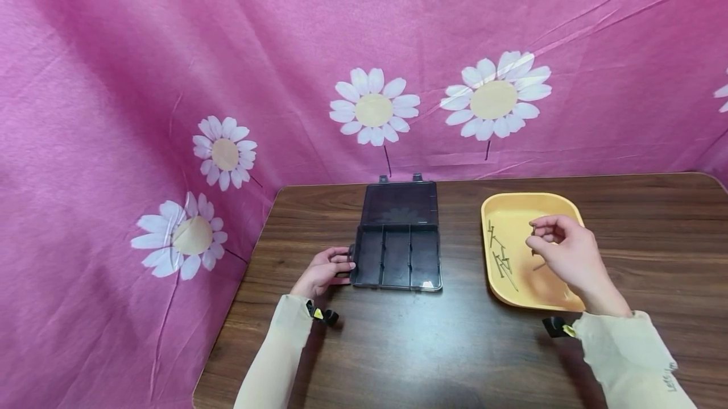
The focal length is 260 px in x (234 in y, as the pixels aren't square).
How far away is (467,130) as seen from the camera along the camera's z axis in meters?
0.562

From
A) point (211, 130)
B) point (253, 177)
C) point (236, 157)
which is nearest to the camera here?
point (211, 130)

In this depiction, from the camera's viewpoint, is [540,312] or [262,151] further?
[262,151]

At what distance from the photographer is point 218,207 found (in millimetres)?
557

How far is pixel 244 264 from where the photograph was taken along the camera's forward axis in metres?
0.648

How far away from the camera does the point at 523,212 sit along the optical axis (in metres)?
0.518

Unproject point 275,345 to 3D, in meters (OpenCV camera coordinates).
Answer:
(-0.130, 0.246, 0.413)

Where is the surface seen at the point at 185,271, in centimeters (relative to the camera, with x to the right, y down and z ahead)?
(-30.8, 13.2, 46.9)

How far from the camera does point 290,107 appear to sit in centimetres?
55.0

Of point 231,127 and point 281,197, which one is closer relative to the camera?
point 231,127

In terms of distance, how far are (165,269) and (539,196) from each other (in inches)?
27.26

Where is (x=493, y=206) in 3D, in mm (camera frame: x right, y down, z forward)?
(279, 4, 541)

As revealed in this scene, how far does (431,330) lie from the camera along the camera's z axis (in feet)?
1.589

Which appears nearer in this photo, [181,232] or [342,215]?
[181,232]

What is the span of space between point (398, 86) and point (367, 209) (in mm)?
320

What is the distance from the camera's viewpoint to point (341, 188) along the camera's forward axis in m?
0.745

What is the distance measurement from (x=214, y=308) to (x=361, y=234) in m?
0.356

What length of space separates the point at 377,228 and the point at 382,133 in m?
0.245

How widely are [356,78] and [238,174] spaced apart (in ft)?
1.218

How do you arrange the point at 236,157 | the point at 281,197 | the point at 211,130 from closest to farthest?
the point at 211,130 → the point at 236,157 → the point at 281,197

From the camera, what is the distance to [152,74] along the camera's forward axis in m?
0.422

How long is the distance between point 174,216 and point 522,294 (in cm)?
62.3

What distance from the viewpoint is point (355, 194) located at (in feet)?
2.414
